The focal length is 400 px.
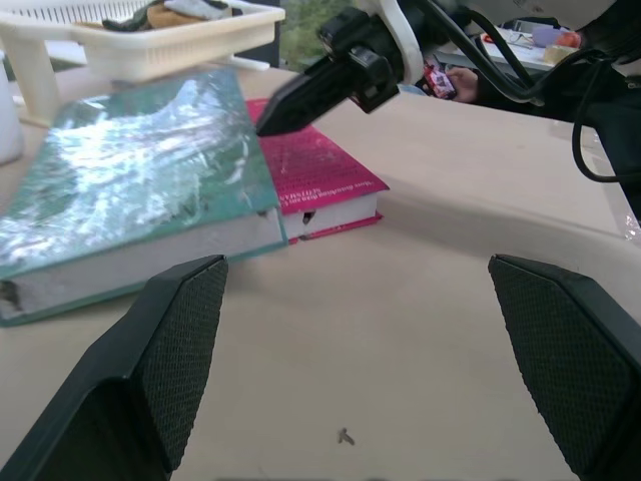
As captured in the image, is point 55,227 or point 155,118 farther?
point 155,118

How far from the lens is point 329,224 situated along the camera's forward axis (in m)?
0.301

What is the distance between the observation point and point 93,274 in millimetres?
203

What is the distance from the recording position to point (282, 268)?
0.257 metres

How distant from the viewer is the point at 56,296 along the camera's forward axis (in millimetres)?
202

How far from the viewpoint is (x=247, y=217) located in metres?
0.218

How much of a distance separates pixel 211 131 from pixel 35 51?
0.780ft

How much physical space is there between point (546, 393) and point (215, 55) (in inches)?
21.21

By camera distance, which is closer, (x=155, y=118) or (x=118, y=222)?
(x=118, y=222)

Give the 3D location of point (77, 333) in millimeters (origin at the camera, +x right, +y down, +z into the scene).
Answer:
(-123, 45, 196)

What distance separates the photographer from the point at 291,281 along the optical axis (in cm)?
24.8

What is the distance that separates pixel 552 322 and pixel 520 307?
0.012 meters

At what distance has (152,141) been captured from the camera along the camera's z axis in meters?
0.279

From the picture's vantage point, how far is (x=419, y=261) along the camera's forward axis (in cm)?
27.8

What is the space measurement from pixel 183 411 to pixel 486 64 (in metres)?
0.249

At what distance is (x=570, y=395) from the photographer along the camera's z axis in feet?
0.232

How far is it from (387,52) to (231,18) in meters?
0.360

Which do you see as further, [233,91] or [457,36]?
[233,91]

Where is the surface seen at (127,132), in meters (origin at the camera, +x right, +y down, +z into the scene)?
(-0.147, -0.084, 0.294)

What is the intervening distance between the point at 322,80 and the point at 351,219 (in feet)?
0.349

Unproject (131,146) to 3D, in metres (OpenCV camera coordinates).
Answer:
(-0.135, -0.069, 0.275)

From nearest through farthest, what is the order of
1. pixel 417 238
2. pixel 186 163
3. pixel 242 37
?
pixel 186 163 < pixel 417 238 < pixel 242 37

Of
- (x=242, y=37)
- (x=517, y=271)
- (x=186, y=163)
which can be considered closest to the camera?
(x=517, y=271)
